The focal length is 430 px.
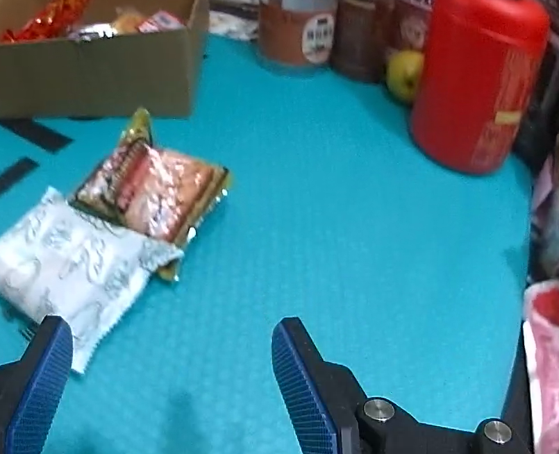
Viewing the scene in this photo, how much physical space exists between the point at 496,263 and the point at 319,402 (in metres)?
0.248

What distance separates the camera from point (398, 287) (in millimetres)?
262

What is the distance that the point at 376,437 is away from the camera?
0.248 feet

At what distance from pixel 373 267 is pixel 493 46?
0.589 ft

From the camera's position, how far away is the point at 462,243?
293 mm

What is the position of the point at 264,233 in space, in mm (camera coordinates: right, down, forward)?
(-10, 4, 281)

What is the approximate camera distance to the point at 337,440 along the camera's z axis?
0.075m

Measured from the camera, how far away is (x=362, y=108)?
40.2 cm

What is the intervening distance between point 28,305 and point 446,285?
249 mm

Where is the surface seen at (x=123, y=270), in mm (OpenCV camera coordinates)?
(-80, 23, 211)

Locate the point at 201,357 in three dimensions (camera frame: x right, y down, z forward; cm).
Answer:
(-3.9, 6.9, 21.8)

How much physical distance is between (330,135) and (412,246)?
12.9cm

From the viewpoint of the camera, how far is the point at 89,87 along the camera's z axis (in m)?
0.323

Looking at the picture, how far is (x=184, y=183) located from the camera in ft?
0.813

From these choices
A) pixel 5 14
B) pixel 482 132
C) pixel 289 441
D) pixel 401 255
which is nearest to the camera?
pixel 289 441

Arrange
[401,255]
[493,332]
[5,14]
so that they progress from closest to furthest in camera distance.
[493,332] < [401,255] < [5,14]

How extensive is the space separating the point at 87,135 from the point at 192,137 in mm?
91

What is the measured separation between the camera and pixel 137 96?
33.5cm

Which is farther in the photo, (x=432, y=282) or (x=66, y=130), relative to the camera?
(x=66, y=130)

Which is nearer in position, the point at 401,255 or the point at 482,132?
the point at 401,255

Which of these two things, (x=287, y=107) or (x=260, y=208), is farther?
(x=287, y=107)

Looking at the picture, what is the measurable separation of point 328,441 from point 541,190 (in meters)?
0.336

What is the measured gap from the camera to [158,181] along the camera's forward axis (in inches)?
9.57
